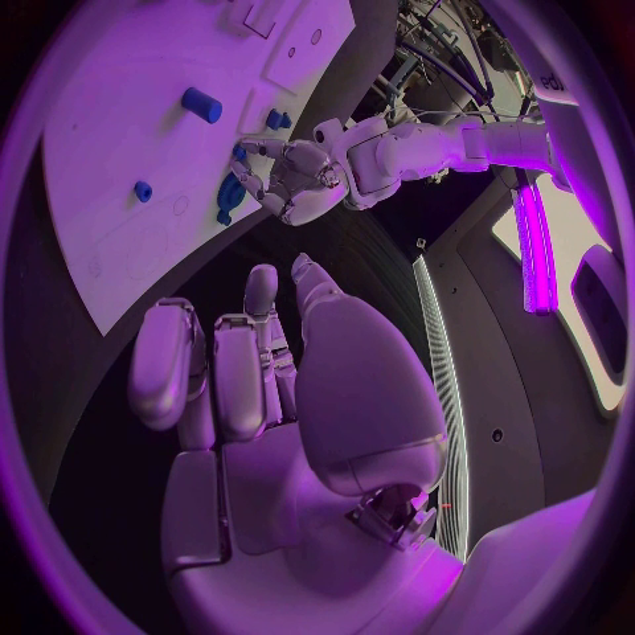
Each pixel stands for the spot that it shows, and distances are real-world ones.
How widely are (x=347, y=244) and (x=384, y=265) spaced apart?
1.859 feet

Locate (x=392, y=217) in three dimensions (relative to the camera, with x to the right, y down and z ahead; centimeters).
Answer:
(119.8, -120.5, 237.0)

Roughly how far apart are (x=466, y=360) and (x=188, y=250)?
179.9cm

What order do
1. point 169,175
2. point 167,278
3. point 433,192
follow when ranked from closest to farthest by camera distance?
point 169,175 → point 167,278 → point 433,192

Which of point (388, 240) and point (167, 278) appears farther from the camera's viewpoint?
point (388, 240)

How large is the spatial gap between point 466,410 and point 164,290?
5.449ft

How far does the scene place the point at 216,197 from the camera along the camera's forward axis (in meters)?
0.223

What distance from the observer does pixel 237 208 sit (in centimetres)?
30.2

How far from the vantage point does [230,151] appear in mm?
185

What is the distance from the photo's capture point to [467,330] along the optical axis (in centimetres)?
128.1

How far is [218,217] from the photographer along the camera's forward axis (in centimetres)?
25.5

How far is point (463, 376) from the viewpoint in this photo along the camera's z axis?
3.647 feet

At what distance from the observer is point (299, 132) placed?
0.309 metres

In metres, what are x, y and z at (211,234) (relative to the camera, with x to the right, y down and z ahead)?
(-0.179, -0.117, 0.272)

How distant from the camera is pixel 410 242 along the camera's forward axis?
248.1 cm

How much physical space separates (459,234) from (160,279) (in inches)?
123.76

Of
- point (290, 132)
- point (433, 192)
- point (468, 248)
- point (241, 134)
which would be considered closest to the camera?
point (241, 134)

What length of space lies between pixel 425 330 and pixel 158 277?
2181 millimetres

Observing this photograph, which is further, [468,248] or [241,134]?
[468,248]

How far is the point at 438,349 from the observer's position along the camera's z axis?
58.09 inches

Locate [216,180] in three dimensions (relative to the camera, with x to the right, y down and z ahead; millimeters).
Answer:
(-134, -153, 199)

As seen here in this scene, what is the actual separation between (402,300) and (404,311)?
0.136m

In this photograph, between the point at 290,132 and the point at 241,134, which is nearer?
the point at 241,134
